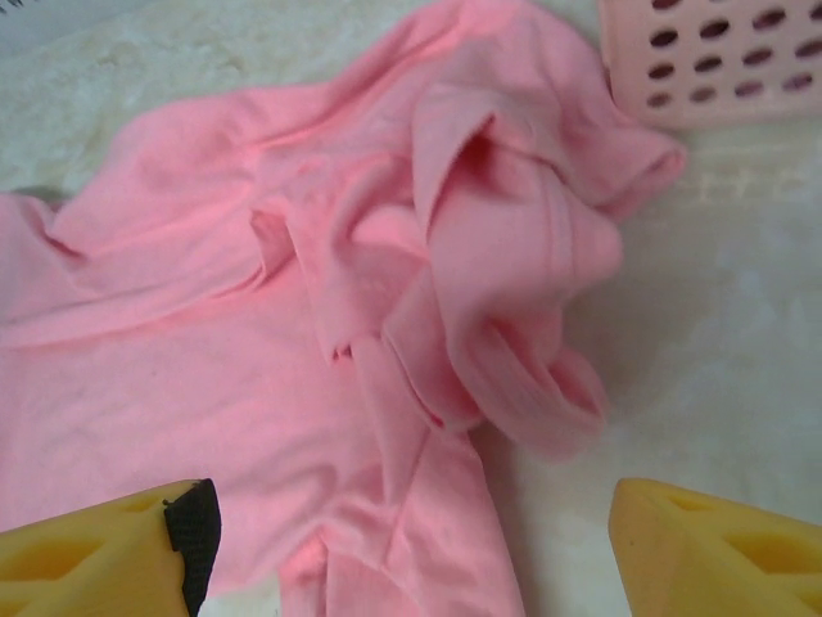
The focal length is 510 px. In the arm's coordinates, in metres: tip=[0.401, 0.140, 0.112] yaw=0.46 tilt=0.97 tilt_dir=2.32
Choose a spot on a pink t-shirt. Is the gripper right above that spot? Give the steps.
Pink t-shirt: pixel (301, 283)
Where the gripper would land: (521, 531)
Gap right in the image ~ -0.097 m
Gap up in the image ~ 0.119 m
Image right, in the arm's axes = (cos(yaw), sin(yaw)) = (cos(0.46), sin(0.46)) = (0.896, 0.444)
Image up, in the arm's axes = (-sin(yaw), cos(yaw)) = (-0.444, 0.896)
Move = gap right * image right + gap up * image up = -0.097 * (0.896, 0.444) + 0.119 * (-0.444, 0.896) = (-0.140, 0.064) m
Goal = tip + move = (0.401, 0.140) + (-0.140, 0.064) = (0.261, 0.204) m
Distance to move = sqrt((-0.140)**2 + 0.064**2) = 0.154 m
Lined up (within 0.02 m)? 0.154 >= 0.02, so no
